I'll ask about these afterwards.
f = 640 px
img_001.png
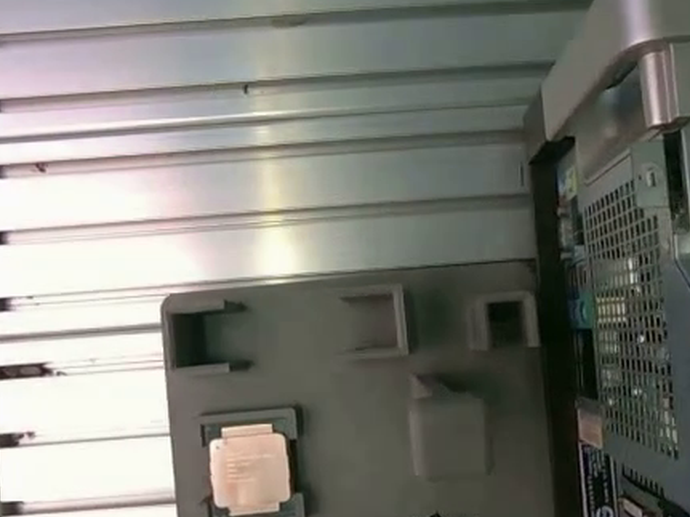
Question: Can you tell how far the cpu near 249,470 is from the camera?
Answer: I'd say 347 mm.

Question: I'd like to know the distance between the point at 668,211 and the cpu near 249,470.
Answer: Roughly 251 mm.

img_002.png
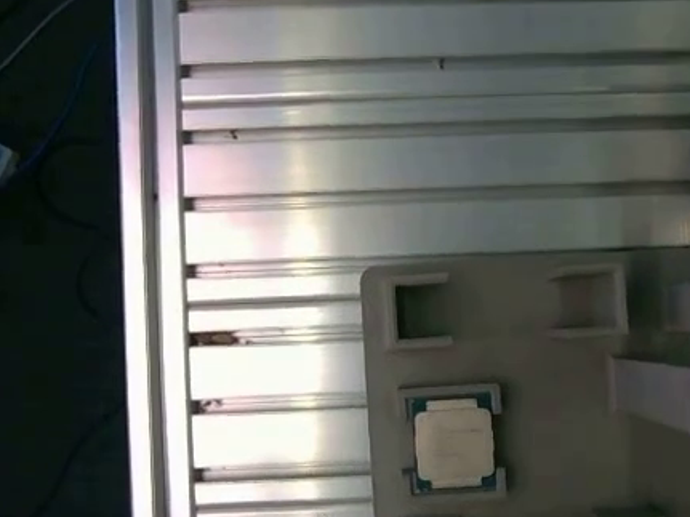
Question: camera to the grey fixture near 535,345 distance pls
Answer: Looks like 357 mm.

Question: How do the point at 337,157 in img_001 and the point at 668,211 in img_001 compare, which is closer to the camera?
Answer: Should be the point at 668,211 in img_001.

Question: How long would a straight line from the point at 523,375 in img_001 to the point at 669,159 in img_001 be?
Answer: I'd say 172 mm.

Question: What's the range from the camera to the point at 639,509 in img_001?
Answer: Around 254 mm.

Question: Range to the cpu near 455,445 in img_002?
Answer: Its depth is about 341 mm.

